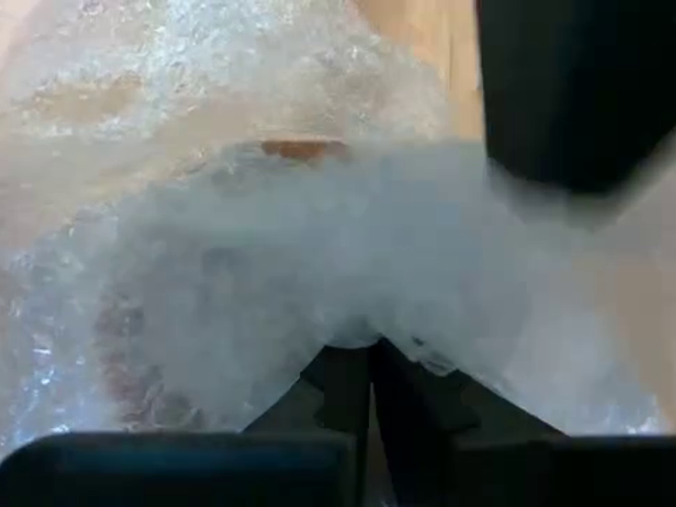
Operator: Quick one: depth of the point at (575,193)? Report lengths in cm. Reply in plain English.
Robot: 6.0 cm.
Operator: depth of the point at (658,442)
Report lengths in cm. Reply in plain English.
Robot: That's 3.5 cm.
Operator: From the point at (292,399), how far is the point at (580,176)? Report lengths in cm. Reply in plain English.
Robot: approx 4.9 cm
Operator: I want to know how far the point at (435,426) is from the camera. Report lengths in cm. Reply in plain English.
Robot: I'd say 6.1 cm.
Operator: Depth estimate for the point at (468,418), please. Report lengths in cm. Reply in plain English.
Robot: 6.1 cm.
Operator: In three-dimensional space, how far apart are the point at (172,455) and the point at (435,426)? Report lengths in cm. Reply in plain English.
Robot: About 3.8 cm.
